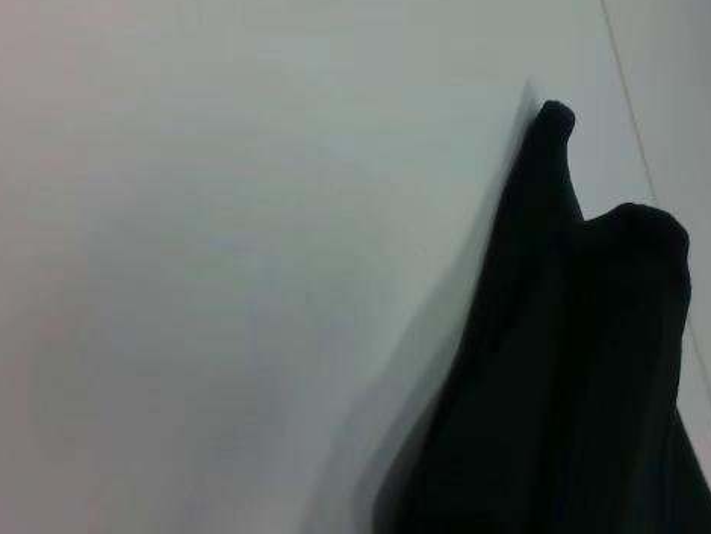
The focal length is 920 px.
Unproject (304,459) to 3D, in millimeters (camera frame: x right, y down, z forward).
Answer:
(-9, 35, 170)

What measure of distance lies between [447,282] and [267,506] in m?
0.091

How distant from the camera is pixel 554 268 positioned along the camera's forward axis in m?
0.267

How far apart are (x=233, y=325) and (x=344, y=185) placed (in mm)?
49

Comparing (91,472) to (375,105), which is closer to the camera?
(91,472)

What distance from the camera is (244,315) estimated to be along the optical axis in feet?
0.517

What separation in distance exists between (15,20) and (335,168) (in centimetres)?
8.0

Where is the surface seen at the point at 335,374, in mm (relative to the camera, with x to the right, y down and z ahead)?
(-4, 21, 182)

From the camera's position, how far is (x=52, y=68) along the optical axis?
12.5cm

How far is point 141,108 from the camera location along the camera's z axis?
13.9cm

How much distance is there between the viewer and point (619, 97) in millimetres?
405

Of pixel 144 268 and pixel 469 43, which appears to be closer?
pixel 144 268

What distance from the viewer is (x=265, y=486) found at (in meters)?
0.159

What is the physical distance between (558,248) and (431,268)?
0.209 ft

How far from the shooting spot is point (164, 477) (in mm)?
137

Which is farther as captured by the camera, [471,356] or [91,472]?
[471,356]

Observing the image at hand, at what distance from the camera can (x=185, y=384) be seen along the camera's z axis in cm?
14.3

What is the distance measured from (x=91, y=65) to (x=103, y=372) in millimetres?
44

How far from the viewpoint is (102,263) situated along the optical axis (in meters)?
0.129

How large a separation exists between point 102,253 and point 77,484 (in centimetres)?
3.2

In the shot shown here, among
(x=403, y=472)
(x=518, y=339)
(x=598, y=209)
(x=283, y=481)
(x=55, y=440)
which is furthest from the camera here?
(x=598, y=209)

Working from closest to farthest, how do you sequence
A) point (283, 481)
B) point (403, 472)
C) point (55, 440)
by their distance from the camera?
point (55, 440) → point (283, 481) → point (403, 472)

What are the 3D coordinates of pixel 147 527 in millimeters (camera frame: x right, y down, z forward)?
(-30, 38, 133)
